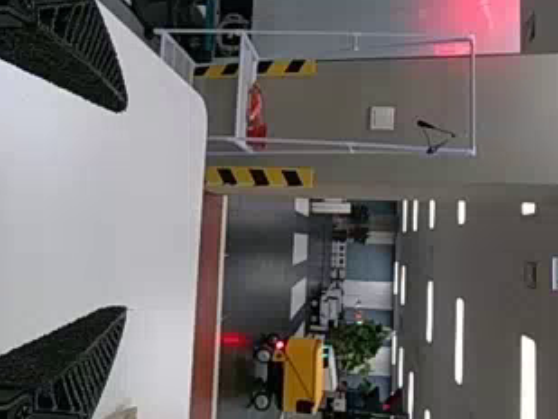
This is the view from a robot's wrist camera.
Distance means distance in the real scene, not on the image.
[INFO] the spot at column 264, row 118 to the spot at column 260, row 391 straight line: 3.47 metres.
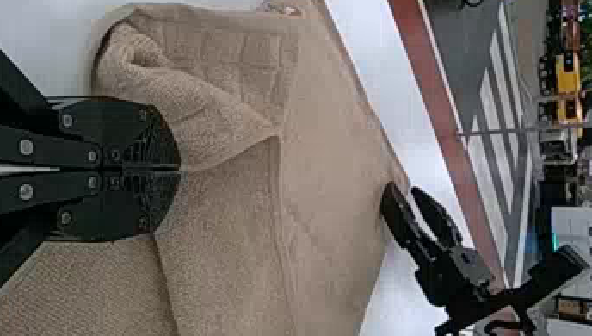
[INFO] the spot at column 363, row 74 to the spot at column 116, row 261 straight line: 0.35 metres.
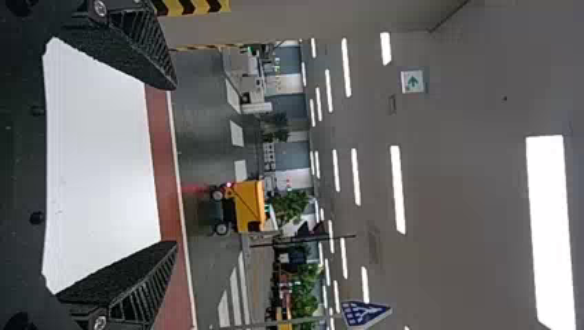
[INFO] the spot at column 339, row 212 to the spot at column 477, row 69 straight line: 7.28 metres.
